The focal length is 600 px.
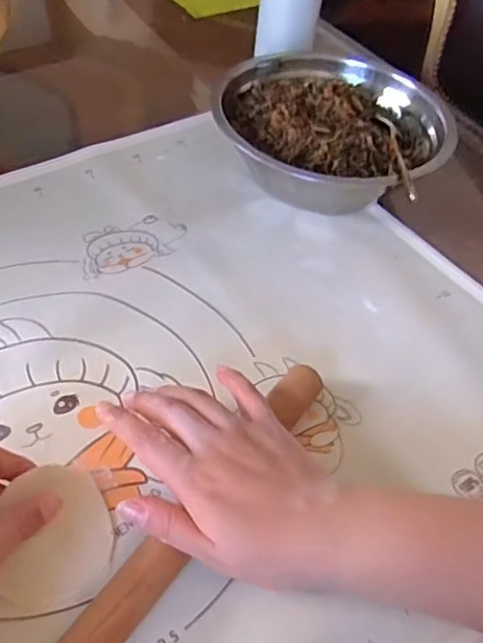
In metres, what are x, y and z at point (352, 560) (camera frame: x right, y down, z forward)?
(0.053, 0.115, 0.288)

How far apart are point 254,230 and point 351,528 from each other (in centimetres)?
27.9

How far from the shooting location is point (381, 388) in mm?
413

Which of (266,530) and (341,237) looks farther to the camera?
(341,237)

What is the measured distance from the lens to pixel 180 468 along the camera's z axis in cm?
30.8

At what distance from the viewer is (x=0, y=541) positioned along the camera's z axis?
0.913 feet

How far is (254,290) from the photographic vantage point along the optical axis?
463mm

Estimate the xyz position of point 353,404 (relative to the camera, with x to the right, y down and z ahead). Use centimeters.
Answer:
(7.5, 5.6, 40.6)

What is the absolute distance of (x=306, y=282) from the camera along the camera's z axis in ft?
1.56

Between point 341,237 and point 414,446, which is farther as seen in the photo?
point 341,237

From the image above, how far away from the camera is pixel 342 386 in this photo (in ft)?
1.36

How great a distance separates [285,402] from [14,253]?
0.25m

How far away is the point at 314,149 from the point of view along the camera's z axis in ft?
1.63

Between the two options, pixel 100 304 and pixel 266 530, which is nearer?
pixel 266 530

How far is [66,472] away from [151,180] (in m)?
0.30

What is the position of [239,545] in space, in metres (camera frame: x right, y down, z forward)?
(-0.001, 0.111, 0.294)

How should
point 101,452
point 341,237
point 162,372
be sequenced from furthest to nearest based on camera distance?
point 341,237 > point 162,372 > point 101,452

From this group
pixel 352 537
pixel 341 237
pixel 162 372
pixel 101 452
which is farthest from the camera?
pixel 341 237

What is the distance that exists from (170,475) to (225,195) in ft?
0.96

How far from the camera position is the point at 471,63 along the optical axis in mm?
1105

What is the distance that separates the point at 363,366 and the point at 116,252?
213mm

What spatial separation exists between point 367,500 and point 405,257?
0.855ft

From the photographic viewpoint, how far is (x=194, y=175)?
54.7 cm
